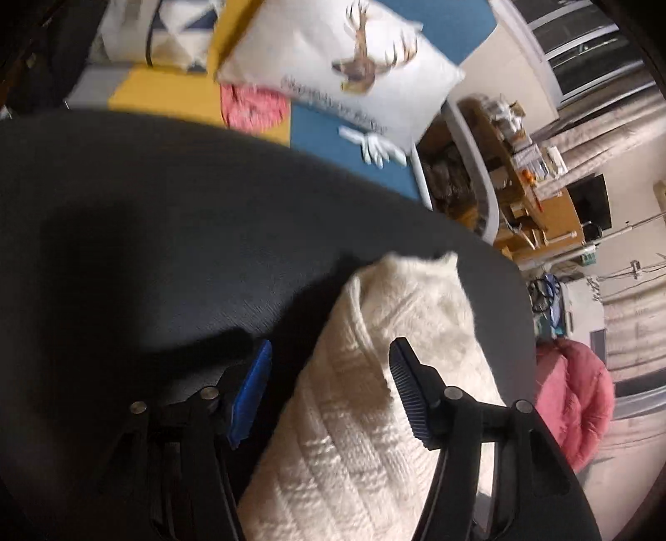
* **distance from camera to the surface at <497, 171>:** 33.7 in
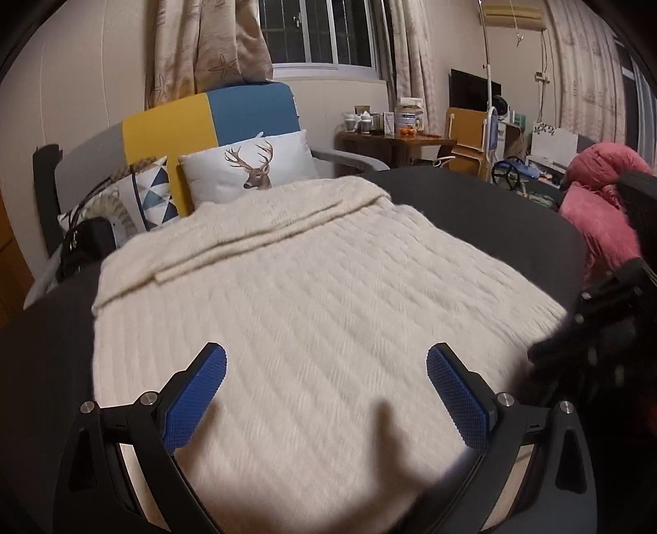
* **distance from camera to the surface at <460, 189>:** 19.4 in
